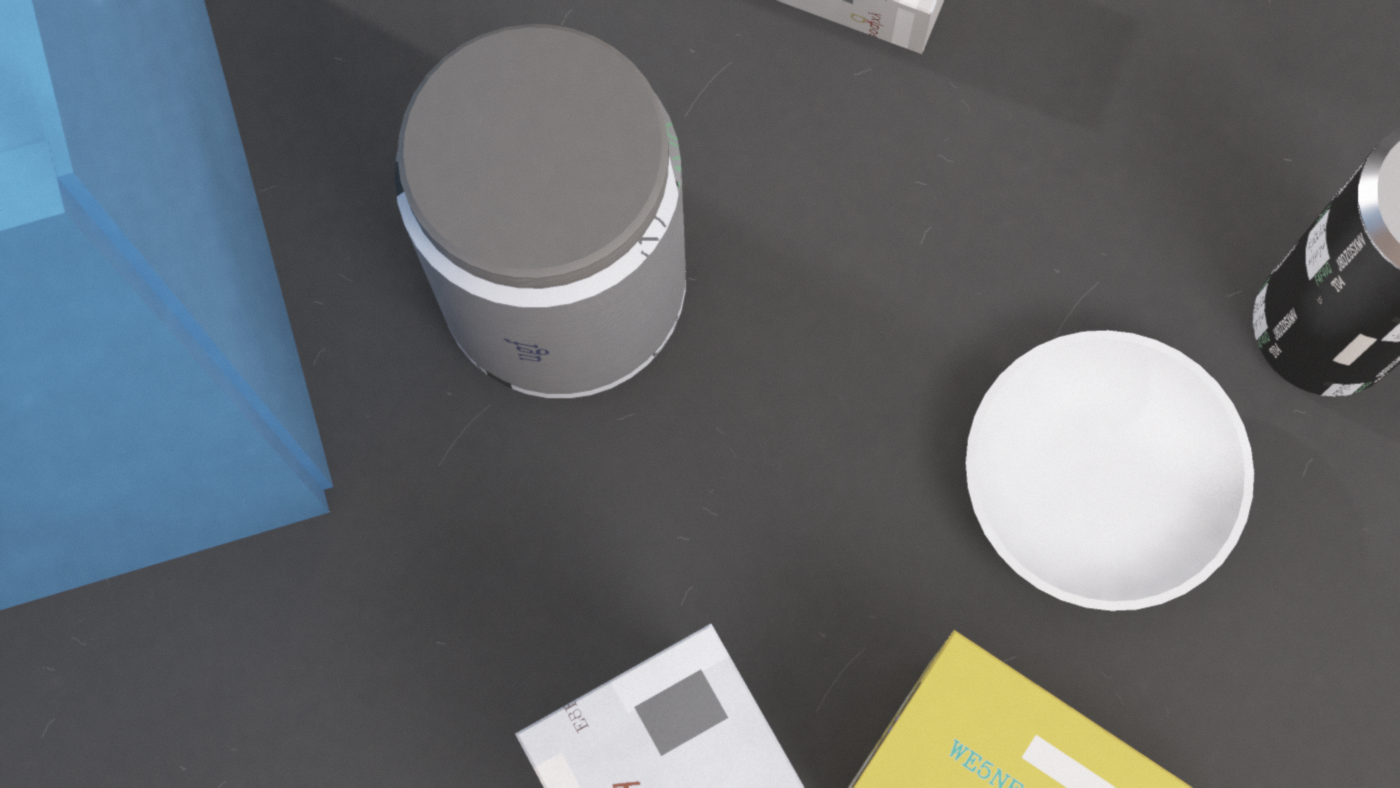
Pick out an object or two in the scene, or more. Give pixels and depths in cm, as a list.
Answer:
- bowl [1110, 470]: 72.4 cm

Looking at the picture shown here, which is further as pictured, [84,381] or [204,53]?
[204,53]

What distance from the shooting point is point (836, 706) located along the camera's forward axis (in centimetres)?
70.7

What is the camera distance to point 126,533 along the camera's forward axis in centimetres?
67.4

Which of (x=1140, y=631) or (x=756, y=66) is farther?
(x=756, y=66)

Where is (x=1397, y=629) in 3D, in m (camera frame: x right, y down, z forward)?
(0.239, 0.081, 0.713)

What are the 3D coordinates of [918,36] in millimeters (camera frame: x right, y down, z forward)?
(79, -130, 756)

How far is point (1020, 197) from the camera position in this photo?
2.475ft

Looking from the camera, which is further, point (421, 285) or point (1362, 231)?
point (421, 285)

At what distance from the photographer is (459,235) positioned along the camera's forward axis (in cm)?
61.1

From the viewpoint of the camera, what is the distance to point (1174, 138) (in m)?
0.76

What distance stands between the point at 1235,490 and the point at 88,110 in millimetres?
409

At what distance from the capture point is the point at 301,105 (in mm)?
766

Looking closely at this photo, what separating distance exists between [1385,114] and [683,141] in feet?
0.84

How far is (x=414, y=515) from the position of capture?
0.72 m

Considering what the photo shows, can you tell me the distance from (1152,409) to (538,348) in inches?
8.62

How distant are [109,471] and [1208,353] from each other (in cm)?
37.9

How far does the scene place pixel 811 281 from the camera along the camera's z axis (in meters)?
0.75
